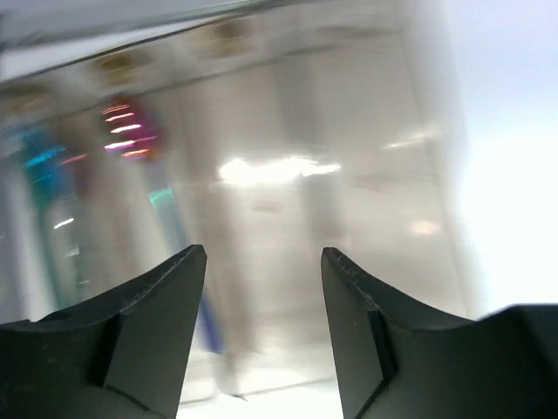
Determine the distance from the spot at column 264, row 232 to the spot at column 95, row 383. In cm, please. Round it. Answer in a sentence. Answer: It comes to 21 centimetres.
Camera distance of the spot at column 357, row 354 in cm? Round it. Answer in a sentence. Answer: It's roughly 9 centimetres from the lens.
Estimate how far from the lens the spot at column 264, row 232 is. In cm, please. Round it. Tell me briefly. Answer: Around 27 centimetres.
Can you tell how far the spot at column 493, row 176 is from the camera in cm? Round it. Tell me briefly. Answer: Roughly 25 centimetres.
